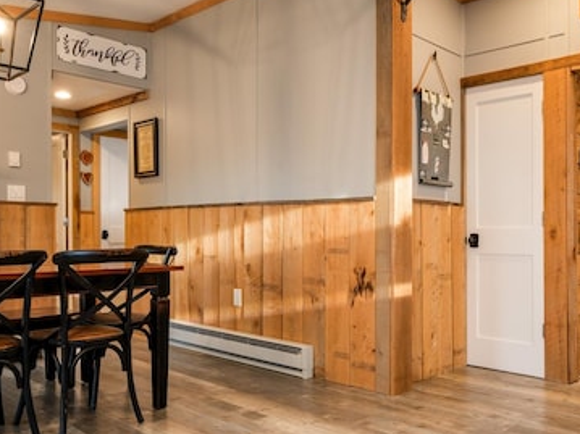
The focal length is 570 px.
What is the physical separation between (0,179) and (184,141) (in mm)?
1450

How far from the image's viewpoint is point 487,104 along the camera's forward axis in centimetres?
408

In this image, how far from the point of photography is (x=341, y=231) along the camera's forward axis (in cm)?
366

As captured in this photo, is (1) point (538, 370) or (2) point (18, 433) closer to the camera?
(2) point (18, 433)

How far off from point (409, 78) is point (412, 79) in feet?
0.59

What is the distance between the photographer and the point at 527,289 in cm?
382

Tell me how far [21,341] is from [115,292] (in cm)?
45

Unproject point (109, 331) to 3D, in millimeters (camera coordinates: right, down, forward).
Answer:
(-889, 567, 2809)

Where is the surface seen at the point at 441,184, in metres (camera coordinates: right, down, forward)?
(1.04, -0.22, 3.89)

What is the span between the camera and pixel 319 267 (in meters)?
3.80

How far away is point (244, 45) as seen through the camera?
14.3ft

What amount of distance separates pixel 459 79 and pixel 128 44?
113 inches

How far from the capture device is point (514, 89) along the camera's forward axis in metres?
3.93

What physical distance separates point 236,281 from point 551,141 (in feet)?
7.94

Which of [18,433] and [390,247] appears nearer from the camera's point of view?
[18,433]

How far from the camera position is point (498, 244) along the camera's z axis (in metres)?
3.98

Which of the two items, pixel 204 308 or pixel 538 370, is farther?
pixel 204 308

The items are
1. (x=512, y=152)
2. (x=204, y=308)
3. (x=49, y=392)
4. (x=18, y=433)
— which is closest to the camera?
(x=18, y=433)

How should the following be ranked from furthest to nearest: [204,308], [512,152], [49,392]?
[204,308], [512,152], [49,392]

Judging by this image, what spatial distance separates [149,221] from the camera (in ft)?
17.2

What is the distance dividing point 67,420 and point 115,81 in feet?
10.5

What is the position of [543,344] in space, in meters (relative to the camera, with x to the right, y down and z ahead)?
(1.68, 0.85, 3.71)

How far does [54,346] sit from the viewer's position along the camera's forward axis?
2743mm
